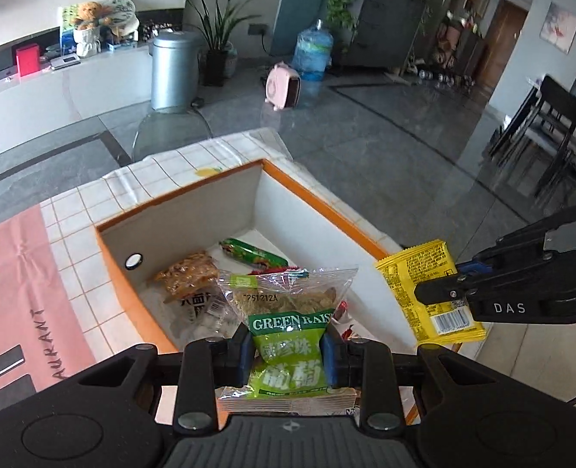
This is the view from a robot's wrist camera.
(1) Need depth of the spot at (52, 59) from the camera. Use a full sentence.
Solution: From the lens, the spot at (52, 59) is about 1.118 m away.
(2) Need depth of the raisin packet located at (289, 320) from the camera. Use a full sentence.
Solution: From the lens, the raisin packet located at (289, 320) is about 0.132 m away.
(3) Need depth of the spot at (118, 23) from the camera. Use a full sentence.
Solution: From the lens, the spot at (118, 23) is about 1.222 m away.
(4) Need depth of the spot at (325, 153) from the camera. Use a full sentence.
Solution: From the lens, the spot at (325, 153) is about 1.453 m away.
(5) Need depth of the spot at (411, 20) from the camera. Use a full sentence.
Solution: From the lens, the spot at (411, 20) is about 2.510 m away.
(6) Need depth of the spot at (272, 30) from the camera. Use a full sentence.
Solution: From the lens, the spot at (272, 30) is about 2.046 m away.
